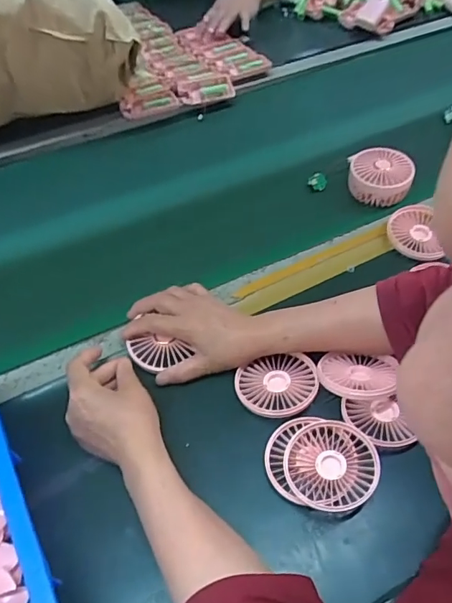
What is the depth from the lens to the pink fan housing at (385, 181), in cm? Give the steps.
Opposite edges: (347, 176), (415, 176)
Physical size across the line of sight: about 9.6 cm
Apparent size = 415 - 347 = 68 px
Focal length: about 480 px
Distance = focal length * physical size / apparent size = 480 * 9.6 / 68 = 67.8 cm
